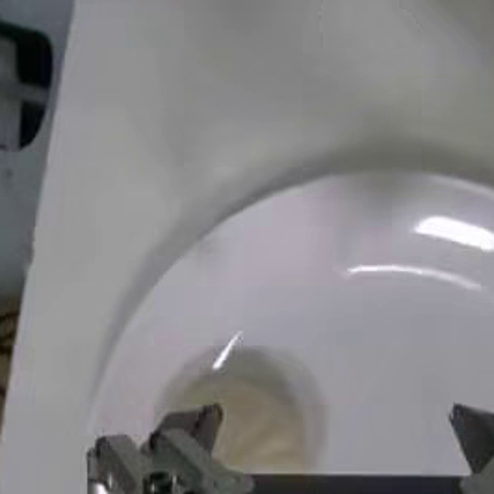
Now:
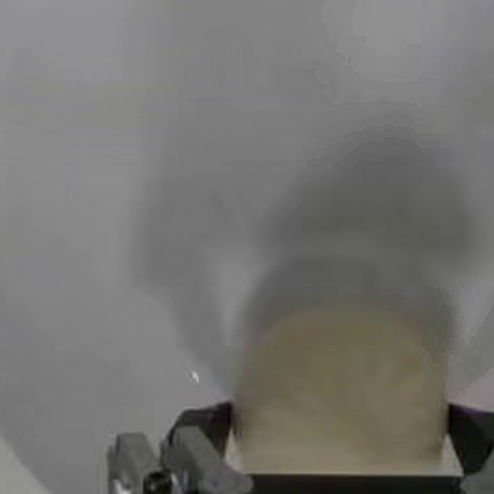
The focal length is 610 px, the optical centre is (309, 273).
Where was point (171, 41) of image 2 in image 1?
[265, 364]
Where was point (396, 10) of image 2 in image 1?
[422, 349]
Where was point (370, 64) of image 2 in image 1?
[402, 385]
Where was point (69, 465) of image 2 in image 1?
out of view
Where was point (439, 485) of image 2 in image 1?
on the gripper
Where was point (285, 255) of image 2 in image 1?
out of view
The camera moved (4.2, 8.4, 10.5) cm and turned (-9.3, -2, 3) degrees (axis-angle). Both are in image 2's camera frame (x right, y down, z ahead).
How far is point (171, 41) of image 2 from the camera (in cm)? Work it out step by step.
In image 1: (265, 364)
Lens distortion: small
Corrected for the turn = (265, 364) rotated by (9.3, 2, -3) degrees = (289, 266)
Shift in y = 266 - 41 = 225 px
Pixels from centre = 266 - 273 = -7 px
Depth = (focal length · move down - pixels from centre · move ahead) / shift = (610 · 8.4 - (-7) · 10.5) / 225 = (5124 - (-73.5)) / 225 = 5197.5 / 225 = 23.1 cm
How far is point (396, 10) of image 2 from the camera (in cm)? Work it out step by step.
In image 1: (422, 349)
Lens distortion: small
Corrected for the turn = (422, 349) rotated by (9.3, 2, -3) degrees = (445, 243)
Shift in y = 243 - 10 = 233 px
Pixels from centre = 243 - 273 = -30 px
Depth = (focal length · move down - pixels from centre · move ahead) / shift = (610 · 8.4 - (-30) · 10.5) / 233 = (5124 - (-315)) / 233 = 5439 / 233 = 23.3 cm
